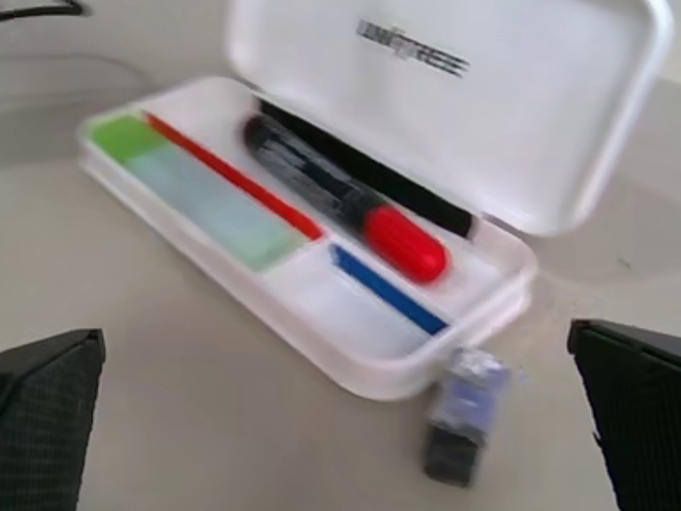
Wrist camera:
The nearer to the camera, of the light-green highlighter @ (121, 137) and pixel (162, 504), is pixel (162, 504).
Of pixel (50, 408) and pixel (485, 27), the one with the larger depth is pixel (485, 27).
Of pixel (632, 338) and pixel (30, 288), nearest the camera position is pixel (632, 338).
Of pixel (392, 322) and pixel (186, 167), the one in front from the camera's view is pixel (392, 322).
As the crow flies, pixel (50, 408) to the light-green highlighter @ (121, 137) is 24 centimetres.
